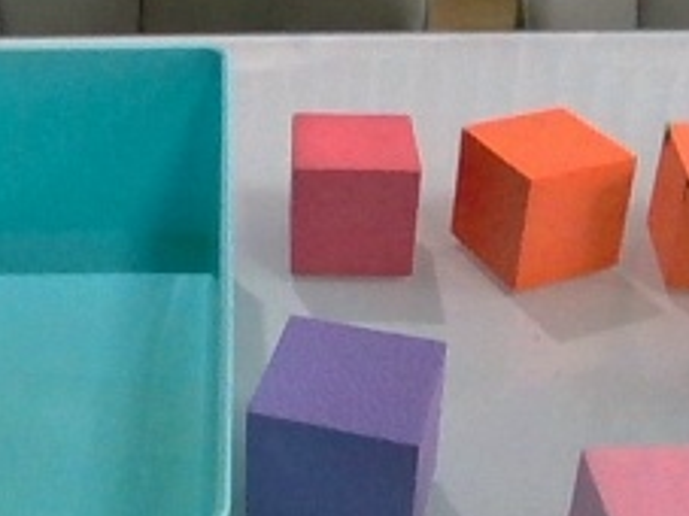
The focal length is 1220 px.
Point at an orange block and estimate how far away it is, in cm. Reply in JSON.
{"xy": [538, 177], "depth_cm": 53.9}
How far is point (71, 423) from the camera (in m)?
0.493
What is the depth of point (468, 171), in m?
0.580
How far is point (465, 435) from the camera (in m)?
0.483
